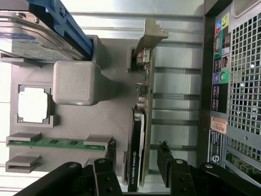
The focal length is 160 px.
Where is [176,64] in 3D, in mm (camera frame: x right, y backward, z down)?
(71, -246, -54)

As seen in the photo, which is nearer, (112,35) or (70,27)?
(70,27)

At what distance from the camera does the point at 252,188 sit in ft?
0.252

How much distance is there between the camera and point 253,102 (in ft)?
0.495

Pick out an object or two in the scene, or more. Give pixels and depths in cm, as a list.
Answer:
- graphics card (142, 122): 16.8 cm

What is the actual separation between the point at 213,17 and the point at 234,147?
17.7 centimetres

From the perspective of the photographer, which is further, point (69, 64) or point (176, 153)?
point (176, 153)

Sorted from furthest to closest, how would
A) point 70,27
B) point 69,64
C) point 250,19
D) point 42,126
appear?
1. point 42,126
2. point 250,19
3. point 70,27
4. point 69,64

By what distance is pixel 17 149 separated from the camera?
0.813 feet

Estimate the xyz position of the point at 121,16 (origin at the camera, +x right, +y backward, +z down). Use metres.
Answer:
(-0.014, -0.246, -0.128)

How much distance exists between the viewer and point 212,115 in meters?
0.225

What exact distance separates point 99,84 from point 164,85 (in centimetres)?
14.7

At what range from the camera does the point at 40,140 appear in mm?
234

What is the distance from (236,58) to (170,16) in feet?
0.390

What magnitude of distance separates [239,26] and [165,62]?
0.328ft

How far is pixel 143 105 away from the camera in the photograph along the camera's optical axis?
17.3 centimetres

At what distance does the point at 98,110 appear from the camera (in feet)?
0.805

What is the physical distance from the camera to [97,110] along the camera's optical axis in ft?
0.805
